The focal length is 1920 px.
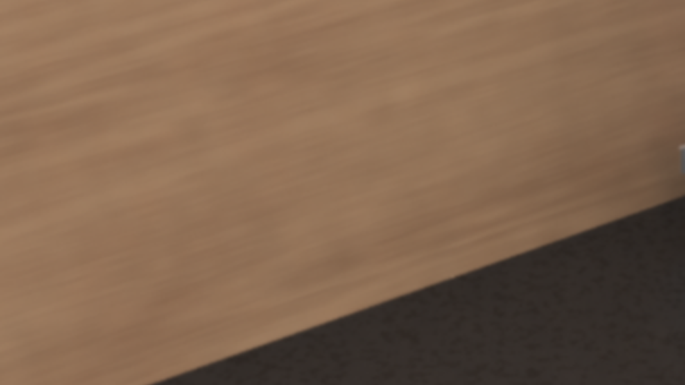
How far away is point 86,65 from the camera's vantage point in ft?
1.195

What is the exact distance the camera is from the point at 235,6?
37.9cm

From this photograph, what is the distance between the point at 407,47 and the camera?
40.5 centimetres

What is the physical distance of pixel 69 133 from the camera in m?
0.367

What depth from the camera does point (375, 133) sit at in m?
0.408

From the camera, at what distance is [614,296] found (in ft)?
1.374

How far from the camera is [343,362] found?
399mm
